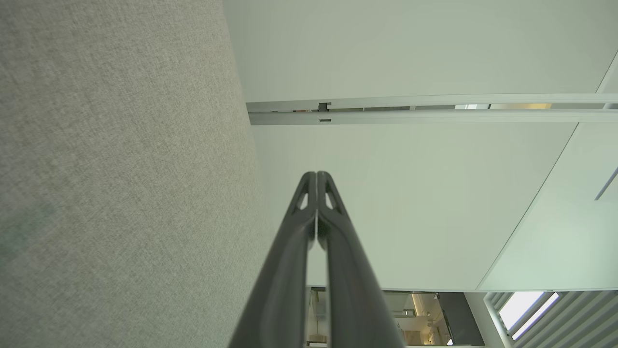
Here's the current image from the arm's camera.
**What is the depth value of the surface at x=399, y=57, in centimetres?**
61.8cm

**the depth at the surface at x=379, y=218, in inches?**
37.2in

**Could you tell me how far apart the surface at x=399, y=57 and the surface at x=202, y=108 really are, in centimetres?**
55.2cm

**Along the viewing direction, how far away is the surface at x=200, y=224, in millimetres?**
241mm

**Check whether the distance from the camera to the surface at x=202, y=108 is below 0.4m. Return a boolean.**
true

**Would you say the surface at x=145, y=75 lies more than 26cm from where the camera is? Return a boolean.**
false

